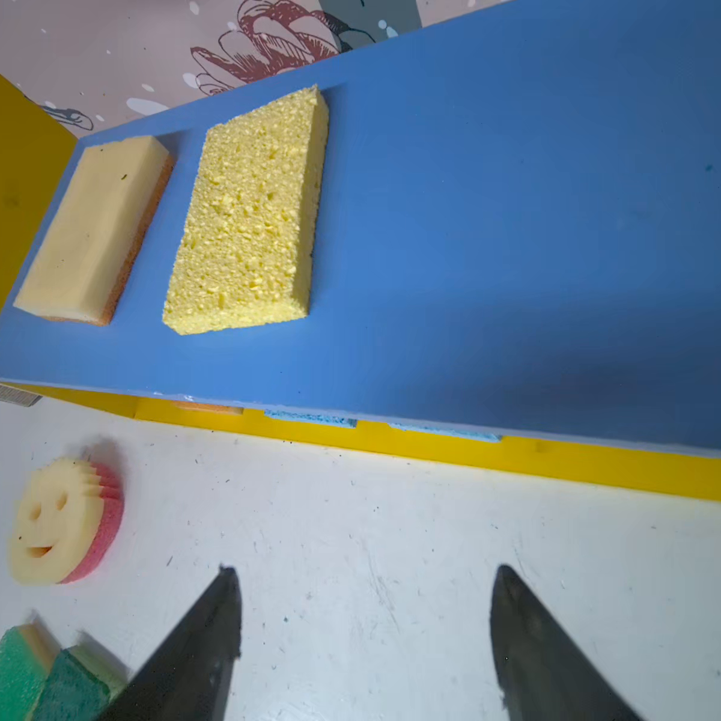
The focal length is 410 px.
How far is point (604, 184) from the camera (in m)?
0.149
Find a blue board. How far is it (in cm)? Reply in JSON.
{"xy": [629, 229], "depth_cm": 14.1}
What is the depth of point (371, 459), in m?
0.303
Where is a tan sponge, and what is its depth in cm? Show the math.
Position in the image: (81, 266)
Edge pixels: (59, 320), (133, 137)
Size in the image = √((133 − 59)² + (320 − 137)²) = 197 px
True size ≈ 11.8 cm
Distance = focal length × true size / size in the image = 410 × 11.8 / 197 = 24.6 cm
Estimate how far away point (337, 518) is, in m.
0.299
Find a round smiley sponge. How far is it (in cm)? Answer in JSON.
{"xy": [69, 512], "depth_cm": 35.6}
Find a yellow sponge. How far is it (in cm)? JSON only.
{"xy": [241, 276], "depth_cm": 18.9}
